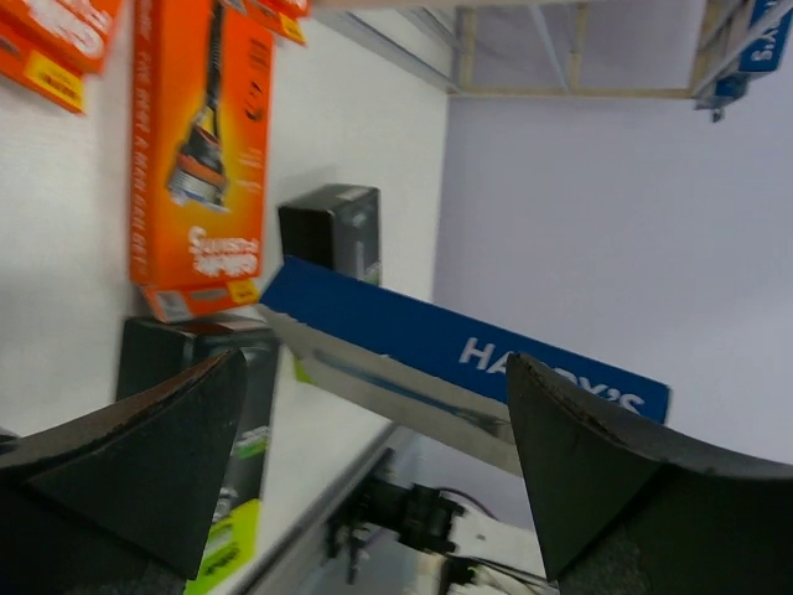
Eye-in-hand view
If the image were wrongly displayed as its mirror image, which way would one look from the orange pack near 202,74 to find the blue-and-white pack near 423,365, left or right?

left

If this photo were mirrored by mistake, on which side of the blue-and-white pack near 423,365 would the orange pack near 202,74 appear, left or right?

right

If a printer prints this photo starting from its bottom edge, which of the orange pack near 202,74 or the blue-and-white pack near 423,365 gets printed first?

the blue-and-white pack

